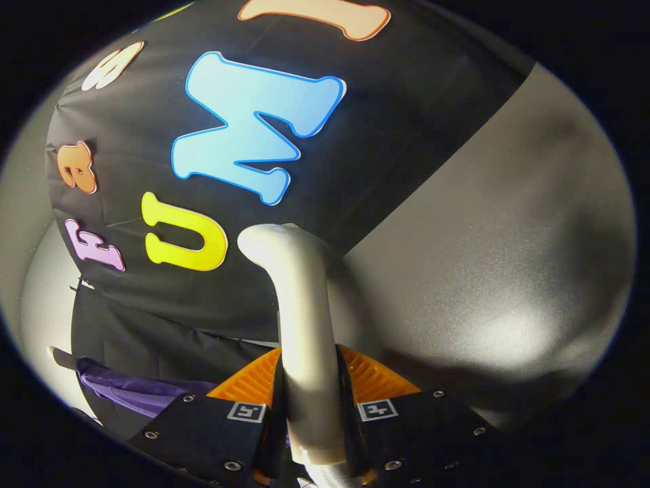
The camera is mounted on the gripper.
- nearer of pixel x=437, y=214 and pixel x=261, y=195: pixel x=437, y=214
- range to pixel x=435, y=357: 10 centimeters
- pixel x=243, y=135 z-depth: 38 centimeters
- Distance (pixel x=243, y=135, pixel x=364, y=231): 41 centimeters
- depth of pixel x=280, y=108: 35 centimeters
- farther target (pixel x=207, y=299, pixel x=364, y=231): pixel x=207, y=299
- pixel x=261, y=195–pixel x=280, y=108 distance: 24 centimeters
